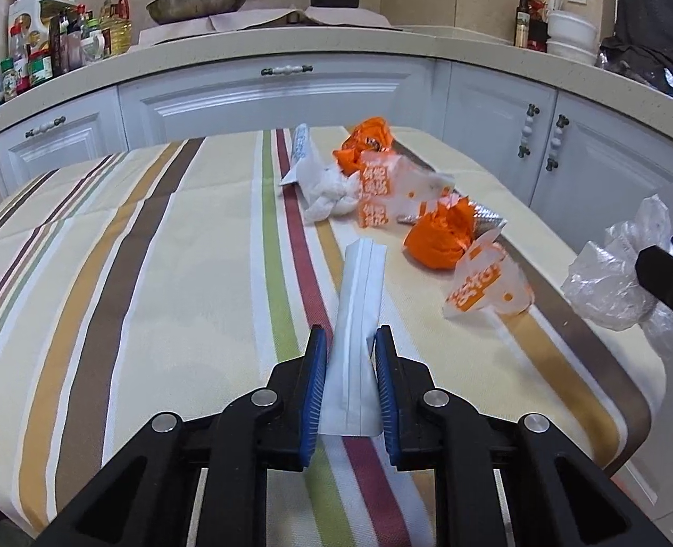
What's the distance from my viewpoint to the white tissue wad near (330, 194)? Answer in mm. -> 243
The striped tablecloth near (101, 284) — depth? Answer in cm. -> 19.7
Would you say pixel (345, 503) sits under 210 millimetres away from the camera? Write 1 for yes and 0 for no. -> 1
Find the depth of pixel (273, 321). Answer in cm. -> 17.9
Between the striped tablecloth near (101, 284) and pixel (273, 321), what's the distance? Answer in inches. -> 5.5
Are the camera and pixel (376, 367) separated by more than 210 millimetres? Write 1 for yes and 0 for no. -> 0
